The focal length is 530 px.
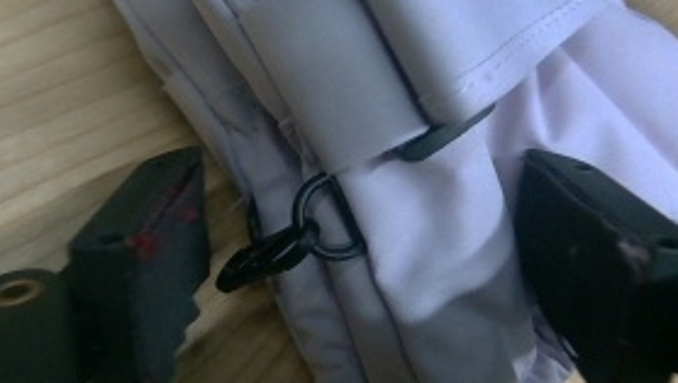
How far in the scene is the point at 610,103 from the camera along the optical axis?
103 mm

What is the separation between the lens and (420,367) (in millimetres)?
86

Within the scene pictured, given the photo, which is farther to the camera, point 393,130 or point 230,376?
point 230,376

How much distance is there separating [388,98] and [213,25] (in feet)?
0.11

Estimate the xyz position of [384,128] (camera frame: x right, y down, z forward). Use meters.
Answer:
(0.006, -0.009, 0.076)

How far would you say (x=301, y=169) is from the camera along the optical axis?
0.09 meters

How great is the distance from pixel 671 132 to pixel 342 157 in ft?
0.23

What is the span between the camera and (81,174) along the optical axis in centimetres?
10.0

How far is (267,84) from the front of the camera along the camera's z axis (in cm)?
8.3

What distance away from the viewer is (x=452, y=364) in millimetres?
86

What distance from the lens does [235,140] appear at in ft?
0.31

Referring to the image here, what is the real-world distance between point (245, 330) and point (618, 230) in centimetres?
6.9

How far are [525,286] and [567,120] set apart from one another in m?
0.03

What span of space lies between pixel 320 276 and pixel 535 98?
51 millimetres

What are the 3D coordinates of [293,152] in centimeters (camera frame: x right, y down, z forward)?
(-0.8, -0.7, 9.2)

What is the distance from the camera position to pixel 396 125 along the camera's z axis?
7.6cm

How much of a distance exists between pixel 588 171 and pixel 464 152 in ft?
0.07

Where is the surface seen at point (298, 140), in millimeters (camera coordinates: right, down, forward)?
(-7, -8, 85)

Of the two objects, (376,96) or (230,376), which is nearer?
(376,96)

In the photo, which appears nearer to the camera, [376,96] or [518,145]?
[376,96]

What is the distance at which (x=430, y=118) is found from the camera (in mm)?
76
